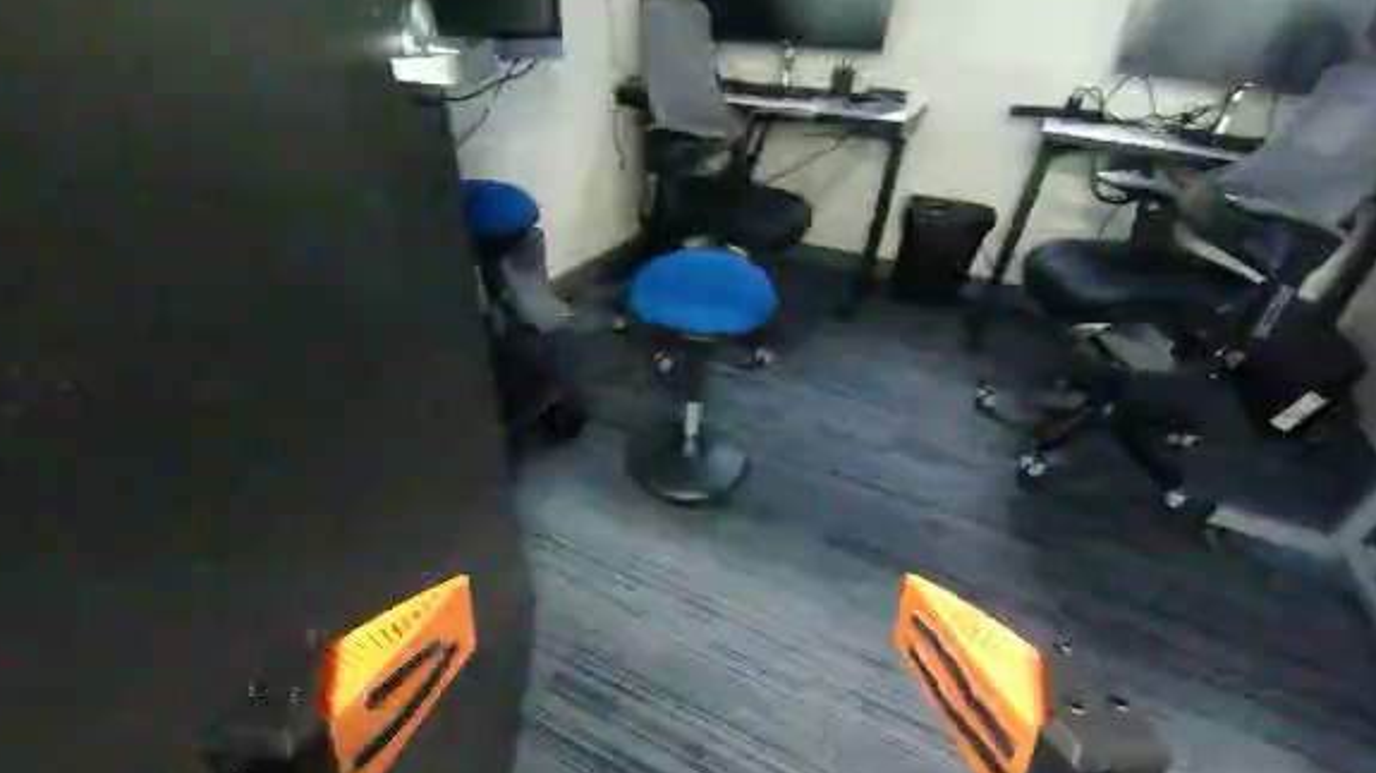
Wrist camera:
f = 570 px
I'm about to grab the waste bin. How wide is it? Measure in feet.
1.1 feet
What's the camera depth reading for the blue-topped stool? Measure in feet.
4.0 feet
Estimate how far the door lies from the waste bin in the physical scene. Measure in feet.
9.0 feet
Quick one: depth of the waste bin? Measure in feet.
8.1 feet
